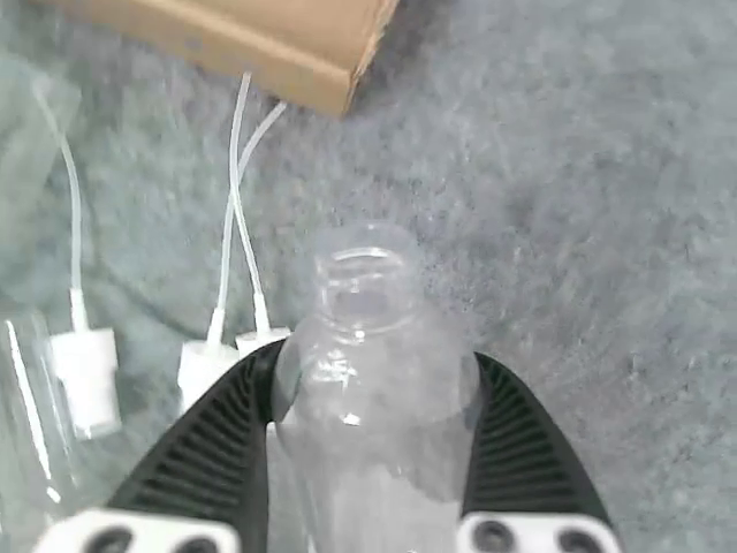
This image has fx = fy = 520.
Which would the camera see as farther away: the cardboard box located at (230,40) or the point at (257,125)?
the point at (257,125)
